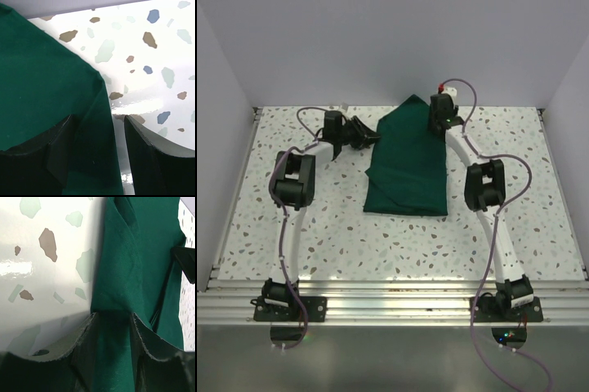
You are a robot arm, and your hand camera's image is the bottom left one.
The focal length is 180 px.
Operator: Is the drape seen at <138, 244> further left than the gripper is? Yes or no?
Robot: no
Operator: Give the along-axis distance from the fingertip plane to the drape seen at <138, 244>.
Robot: about 3.0 in
